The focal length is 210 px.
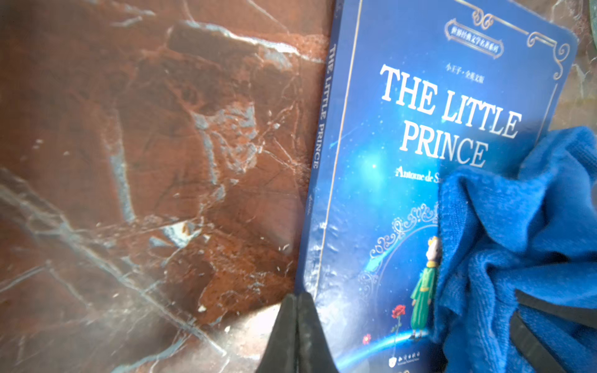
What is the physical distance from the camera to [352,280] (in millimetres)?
109

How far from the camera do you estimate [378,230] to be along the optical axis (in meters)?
0.111

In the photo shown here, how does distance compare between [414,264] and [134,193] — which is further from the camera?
[414,264]

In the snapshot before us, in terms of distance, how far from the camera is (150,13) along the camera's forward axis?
0.071 metres

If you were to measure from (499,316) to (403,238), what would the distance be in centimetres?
6.5

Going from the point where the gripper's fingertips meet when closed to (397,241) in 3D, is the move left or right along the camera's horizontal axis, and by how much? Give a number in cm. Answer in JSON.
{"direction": "right", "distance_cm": 5.6}

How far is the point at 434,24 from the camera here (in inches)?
4.17

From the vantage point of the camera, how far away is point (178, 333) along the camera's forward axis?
0.087 m

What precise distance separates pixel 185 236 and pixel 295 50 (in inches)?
3.36

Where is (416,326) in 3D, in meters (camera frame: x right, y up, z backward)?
(0.075, -0.083, -0.130)

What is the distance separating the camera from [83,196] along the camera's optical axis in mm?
71

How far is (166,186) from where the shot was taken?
0.079 metres

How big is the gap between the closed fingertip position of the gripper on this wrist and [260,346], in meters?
0.029

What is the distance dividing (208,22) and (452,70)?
0.123 m

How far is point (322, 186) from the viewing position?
0.097 metres

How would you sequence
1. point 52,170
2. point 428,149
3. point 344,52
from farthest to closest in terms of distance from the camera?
point 428,149 > point 344,52 > point 52,170

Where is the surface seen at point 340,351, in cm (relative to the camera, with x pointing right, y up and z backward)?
(2.3, -8.3, -11.1)

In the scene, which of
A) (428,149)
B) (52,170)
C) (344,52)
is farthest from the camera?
(428,149)

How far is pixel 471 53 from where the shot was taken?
115 mm

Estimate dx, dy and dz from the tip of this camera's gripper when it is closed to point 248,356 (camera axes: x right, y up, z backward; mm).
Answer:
(-23, -26, -4)

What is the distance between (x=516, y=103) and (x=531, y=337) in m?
0.125

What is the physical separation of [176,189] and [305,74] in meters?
0.070

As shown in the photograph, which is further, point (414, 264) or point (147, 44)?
point (414, 264)

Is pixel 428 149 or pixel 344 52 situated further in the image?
pixel 428 149

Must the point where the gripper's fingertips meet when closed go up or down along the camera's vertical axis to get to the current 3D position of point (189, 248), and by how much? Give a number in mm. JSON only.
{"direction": "up", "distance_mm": 26}

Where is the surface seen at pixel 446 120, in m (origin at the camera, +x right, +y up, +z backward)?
(0.083, 0.033, -0.116)

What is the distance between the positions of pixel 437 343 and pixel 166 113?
196 millimetres
